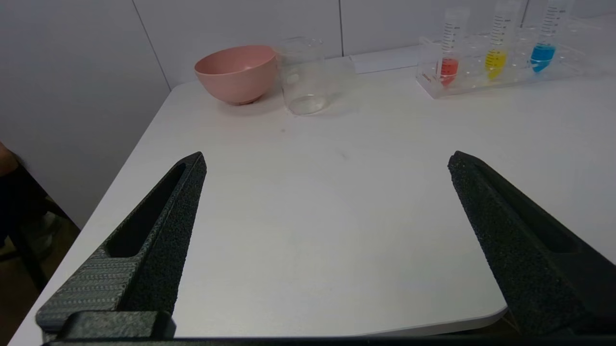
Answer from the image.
Input: Please verify whether the lens is less than 90 centimetres from pixel (x=207, y=39).
A. No B. Yes
Output: B
Input: ok so pixel (x=408, y=226) and pixel (x=424, y=20), which one is further away from the camera in this shot
A. pixel (x=424, y=20) B. pixel (x=408, y=226)
Output: A
Input: Can you tell if pixel (x=426, y=229) is closer to the camera than pixel (x=330, y=95)?
A. Yes B. No
Output: A
Input: Pixel (x=38, y=167) farther than pixel (x=224, y=100) by?
A. 17.3 centimetres B. 25.6 centimetres
Output: B
